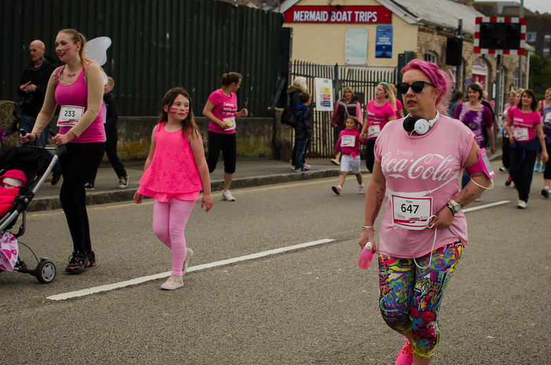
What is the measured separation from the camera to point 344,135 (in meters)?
11.6

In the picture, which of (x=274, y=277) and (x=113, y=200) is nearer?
(x=274, y=277)

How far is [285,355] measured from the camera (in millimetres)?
4080

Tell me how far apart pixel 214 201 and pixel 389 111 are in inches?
121

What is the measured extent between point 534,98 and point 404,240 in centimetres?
798

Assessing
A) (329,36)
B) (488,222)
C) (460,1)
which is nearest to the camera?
(488,222)

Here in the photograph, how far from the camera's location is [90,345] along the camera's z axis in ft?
13.5

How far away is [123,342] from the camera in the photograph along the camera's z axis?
166 inches

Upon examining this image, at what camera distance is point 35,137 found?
18.2 feet

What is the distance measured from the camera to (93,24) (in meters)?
13.0

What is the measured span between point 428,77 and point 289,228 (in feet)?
16.3

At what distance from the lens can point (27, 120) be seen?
33.2 ft

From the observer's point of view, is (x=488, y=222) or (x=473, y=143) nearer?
(x=473, y=143)

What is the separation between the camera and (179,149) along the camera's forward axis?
5501mm

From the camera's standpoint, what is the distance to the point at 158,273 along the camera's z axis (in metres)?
5.89

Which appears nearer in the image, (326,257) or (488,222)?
(326,257)

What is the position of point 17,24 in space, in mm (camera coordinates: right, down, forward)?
(-4416, -2704, 11697)

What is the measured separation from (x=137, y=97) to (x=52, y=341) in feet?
33.1

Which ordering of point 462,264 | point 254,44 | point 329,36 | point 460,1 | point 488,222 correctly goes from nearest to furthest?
point 462,264 → point 488,222 → point 254,44 → point 329,36 → point 460,1

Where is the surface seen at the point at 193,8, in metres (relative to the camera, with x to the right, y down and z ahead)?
(-1.79, -3.81, 14.97)

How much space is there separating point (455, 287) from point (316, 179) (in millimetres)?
8459

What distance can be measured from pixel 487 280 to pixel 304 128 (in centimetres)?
841

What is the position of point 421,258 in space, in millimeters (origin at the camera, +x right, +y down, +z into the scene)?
(729, 380, 3401)
